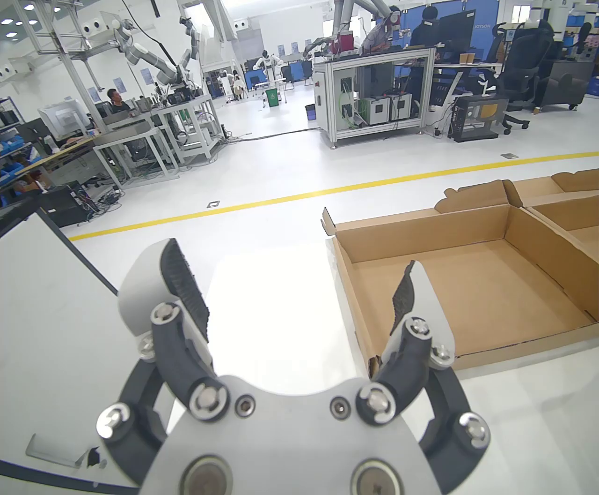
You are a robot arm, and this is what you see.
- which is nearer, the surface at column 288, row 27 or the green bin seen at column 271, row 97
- the surface at column 288, row 27
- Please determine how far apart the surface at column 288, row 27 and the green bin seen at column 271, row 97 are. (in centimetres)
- ~150 centimetres
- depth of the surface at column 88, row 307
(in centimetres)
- ~44 centimetres
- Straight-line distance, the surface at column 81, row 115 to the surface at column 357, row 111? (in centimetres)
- ~399 centimetres
